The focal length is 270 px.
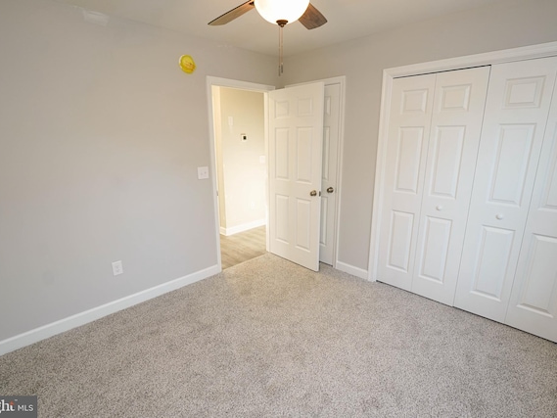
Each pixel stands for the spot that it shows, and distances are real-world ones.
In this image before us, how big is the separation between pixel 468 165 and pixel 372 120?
0.88 metres

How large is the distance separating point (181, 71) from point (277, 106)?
1.05m

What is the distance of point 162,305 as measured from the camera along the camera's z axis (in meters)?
2.48

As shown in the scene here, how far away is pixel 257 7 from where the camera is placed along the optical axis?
1.27 m

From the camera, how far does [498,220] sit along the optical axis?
2.05m

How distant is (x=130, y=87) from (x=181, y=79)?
0.44 m

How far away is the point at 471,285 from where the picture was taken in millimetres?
2259

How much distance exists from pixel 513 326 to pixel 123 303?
323 centimetres

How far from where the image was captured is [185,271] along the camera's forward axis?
9.25ft

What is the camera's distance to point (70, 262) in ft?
6.99

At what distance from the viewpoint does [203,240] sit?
9.48ft

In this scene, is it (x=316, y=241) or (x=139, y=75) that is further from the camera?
(x=316, y=241)

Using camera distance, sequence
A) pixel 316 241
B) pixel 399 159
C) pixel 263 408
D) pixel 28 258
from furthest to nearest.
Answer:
pixel 316 241
pixel 399 159
pixel 28 258
pixel 263 408

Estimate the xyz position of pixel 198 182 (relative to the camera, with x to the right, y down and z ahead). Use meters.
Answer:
(-0.80, -0.26, 2.73)

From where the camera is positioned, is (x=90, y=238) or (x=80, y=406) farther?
(x=90, y=238)

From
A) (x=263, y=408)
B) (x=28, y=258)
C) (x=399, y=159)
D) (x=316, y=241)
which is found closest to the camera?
(x=263, y=408)

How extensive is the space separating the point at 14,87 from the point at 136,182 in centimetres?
93

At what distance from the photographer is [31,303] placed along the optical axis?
201 centimetres

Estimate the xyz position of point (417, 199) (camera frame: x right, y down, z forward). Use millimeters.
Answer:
(1249, -88, 2429)

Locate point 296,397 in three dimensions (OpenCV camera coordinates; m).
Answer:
(0.10, 1.08, 1.56)

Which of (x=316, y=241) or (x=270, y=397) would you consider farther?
(x=316, y=241)

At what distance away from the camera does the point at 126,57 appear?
215 centimetres

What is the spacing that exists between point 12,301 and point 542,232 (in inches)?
148
